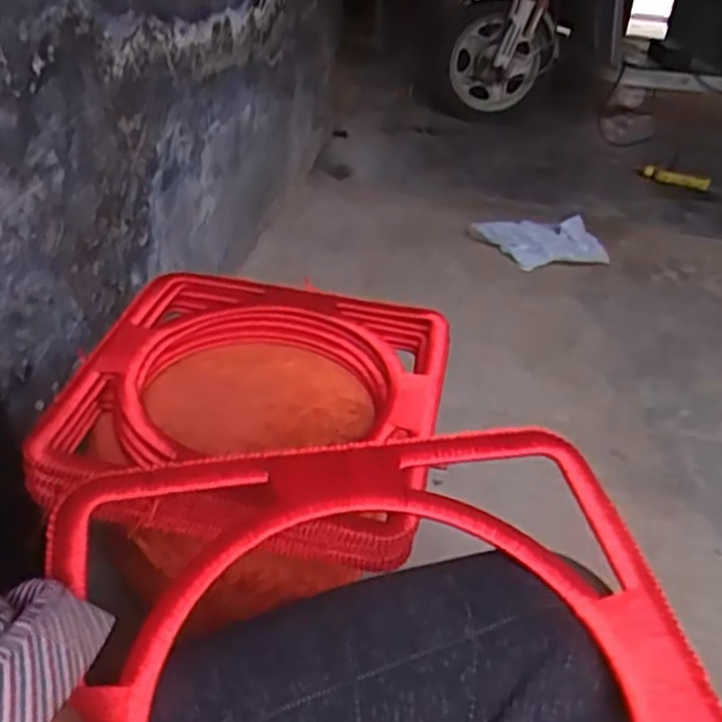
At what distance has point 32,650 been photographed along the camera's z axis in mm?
313

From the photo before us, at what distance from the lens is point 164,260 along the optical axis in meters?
1.08

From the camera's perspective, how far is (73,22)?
0.78 m

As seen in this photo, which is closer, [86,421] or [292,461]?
[292,461]

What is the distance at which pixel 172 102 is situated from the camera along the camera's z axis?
1.07 meters

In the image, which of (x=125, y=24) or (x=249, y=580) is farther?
(x=125, y=24)

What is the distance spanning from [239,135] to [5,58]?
0.69 m

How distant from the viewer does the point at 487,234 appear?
1.71m

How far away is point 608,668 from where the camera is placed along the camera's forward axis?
40.7 cm

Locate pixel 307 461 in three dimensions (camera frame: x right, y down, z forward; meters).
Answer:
(-0.033, 0.062, 0.465)

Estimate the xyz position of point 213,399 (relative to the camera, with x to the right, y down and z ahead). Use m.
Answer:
(-0.147, 0.038, 0.754)

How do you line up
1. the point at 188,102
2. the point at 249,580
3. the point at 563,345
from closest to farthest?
the point at 249,580 < the point at 188,102 < the point at 563,345

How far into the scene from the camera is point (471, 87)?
274.1cm

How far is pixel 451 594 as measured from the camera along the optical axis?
421mm

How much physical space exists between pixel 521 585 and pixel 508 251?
131.5cm

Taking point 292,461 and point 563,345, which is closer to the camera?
point 292,461

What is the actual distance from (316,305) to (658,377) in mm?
742

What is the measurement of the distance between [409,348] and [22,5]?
0.51m

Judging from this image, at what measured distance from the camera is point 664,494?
1.06 metres

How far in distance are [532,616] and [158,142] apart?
33.15 inches

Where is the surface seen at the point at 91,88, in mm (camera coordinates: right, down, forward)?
(-300, -303, 842)

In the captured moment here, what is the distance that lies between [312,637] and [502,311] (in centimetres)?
122.5

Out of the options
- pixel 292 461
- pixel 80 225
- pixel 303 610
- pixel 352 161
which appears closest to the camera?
pixel 303 610
